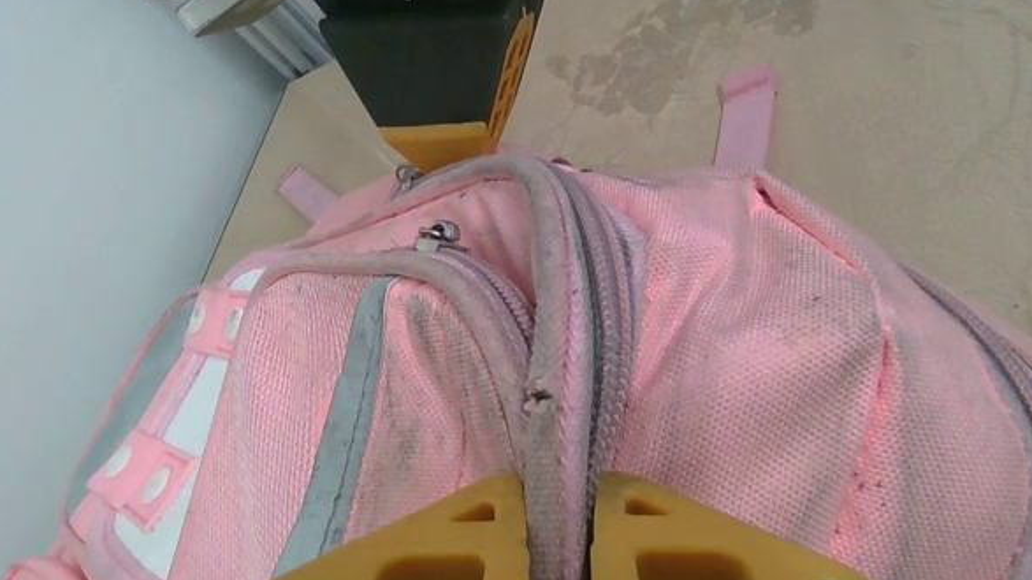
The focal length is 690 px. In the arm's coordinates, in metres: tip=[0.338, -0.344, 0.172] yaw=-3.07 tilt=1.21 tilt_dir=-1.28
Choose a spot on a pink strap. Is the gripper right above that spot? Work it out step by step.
Pink strap: pixel (556, 348)
Where the gripper would land: (567, 515)
Gap right in the image ≈ 0.006 m
Gap up in the image ≈ 0.018 m
Image right, in the arm's axes = (cos(yaw), sin(yaw)) = (cos(-3.07), sin(-3.07)) = (-0.997, -0.072)
Image up, in the arm's axes = (-sin(yaw), cos(yaw)) = (0.072, -0.997)
Move = gap right × image right + gap up × image up = 0.006 × (-0.997, -0.072) + 0.018 × (0.072, -0.997) = (-0.005, -0.018) m
Target = tip + move = (0.338, -0.344) + (-0.005, -0.018) = (0.333, -0.362) m
Distance to move = √((-0.005)² + (-0.018)²) = 0.019 m
Lined up (within 0.02 m)? 0.019 < 0.02, so yes
